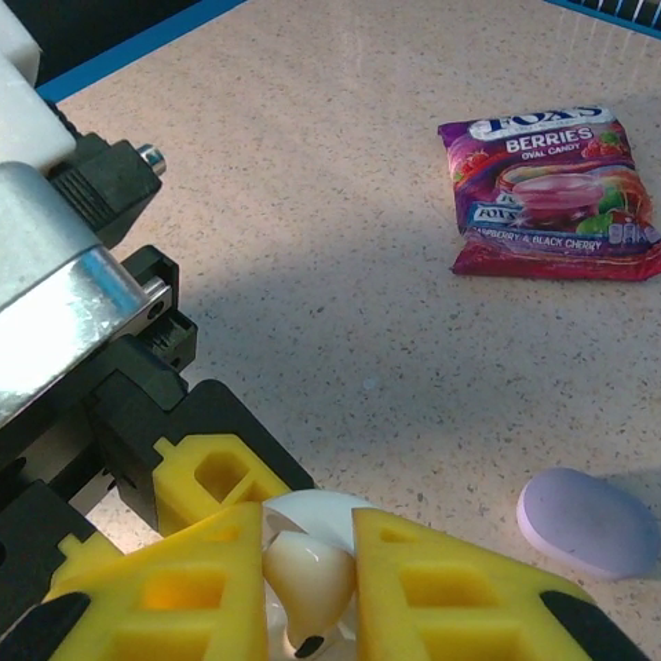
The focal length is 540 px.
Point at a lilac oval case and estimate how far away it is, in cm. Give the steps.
Location: (579, 519)
Edge pixels: (572, 564), (608, 484)
Size in pixels = sqrt((608 - 572)^2 + (564 - 484)^2) = 88 px
Physical size ≈ 4.1 cm
Depth = focal length * physical size / size in pixels = 540 * 4.1 / 88 = 25.2 cm
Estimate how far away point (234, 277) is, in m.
0.384
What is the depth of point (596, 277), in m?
0.334
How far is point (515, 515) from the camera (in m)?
0.271
